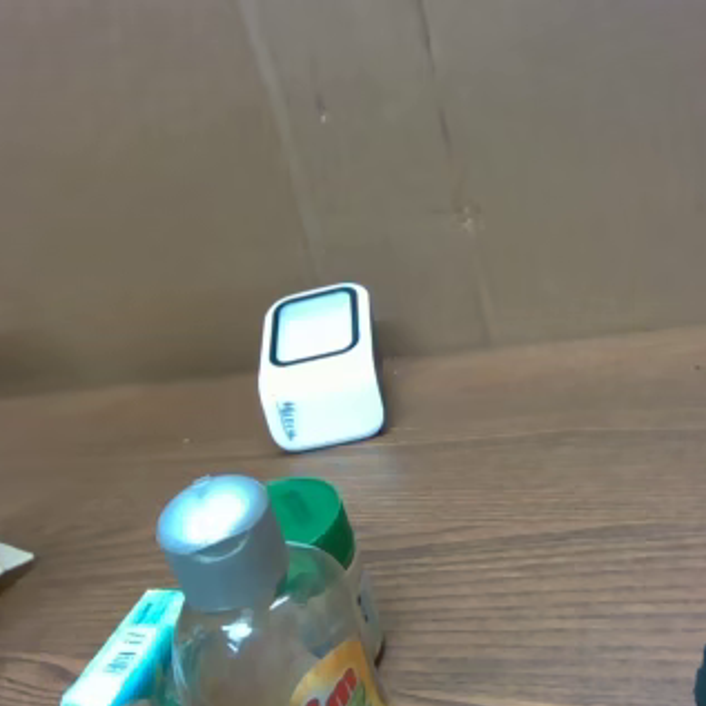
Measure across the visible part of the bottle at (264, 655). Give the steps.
Actual size ≈ 5.3 cm
Edges: (179, 686), (360, 622)
Size in pixels = √((360 − 179)² + (686 − 622)²) = 192 px
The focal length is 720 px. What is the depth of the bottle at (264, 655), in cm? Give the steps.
Distance from the camera = focal length × actual size / size in pixels = 720 × 5.3 / 192 = 19.9 cm
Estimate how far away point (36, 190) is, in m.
0.739
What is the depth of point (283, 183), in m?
0.634
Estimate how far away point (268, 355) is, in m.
0.561
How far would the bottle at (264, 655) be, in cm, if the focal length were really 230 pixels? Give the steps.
Distance from the camera = focal length × actual size / size in pixels = 230 × 5.3 / 192 = 6.3 cm
